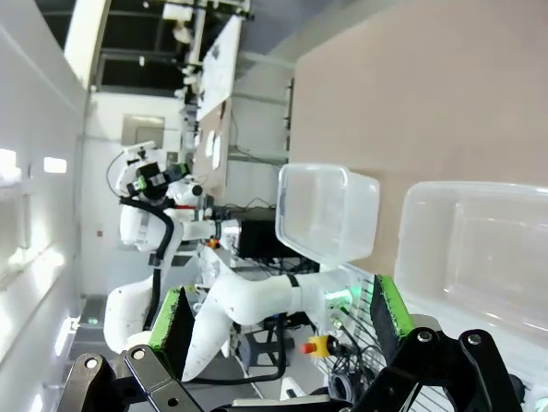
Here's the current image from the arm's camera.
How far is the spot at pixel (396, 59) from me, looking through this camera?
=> Around 0.630 m
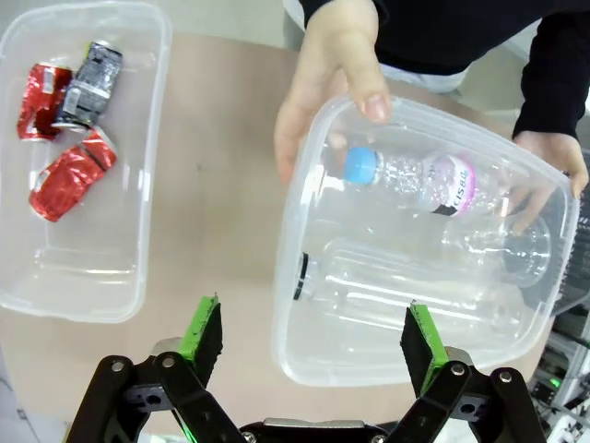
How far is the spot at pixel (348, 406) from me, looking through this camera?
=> Around 0.526 m
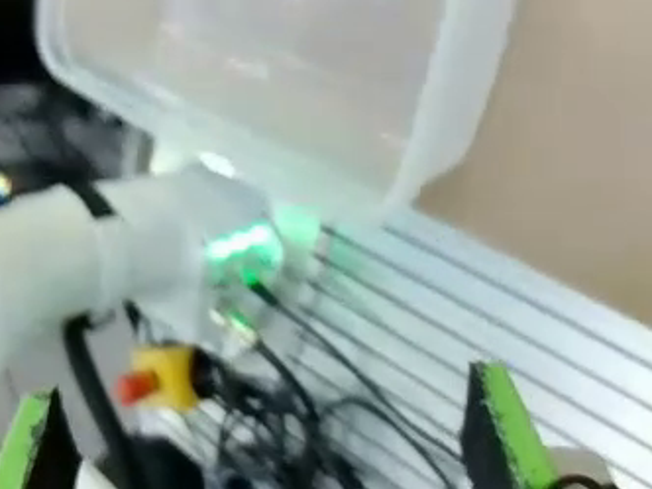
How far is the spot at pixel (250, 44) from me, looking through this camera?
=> Around 0.494 m
